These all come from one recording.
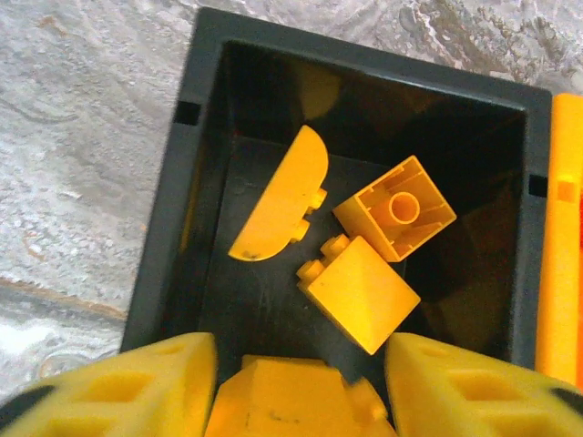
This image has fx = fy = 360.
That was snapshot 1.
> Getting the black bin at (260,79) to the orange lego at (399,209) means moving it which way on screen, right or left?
Right.
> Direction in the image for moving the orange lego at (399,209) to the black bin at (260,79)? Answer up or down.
Up.
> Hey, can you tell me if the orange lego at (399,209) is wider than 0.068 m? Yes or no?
No.
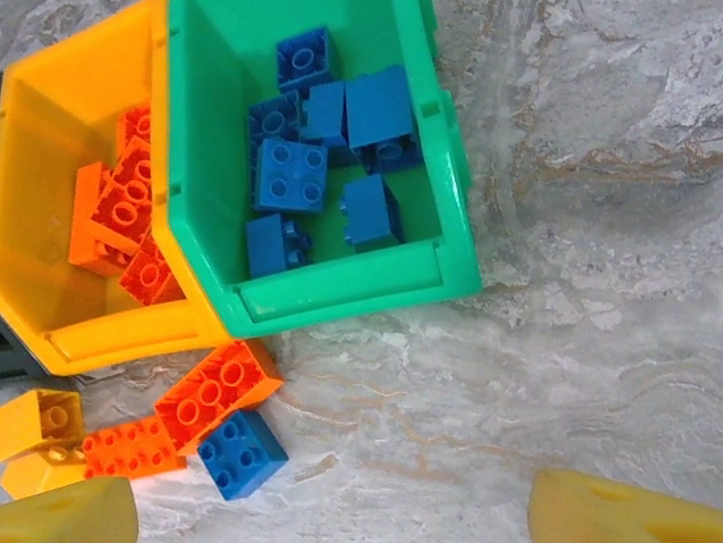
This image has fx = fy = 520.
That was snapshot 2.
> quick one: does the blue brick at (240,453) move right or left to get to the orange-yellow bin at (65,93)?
Left.
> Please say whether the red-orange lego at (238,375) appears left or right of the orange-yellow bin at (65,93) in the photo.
Right.
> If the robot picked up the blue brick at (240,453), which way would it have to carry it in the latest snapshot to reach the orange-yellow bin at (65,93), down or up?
Up.
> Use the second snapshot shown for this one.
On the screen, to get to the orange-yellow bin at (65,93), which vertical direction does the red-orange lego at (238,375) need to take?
Up.
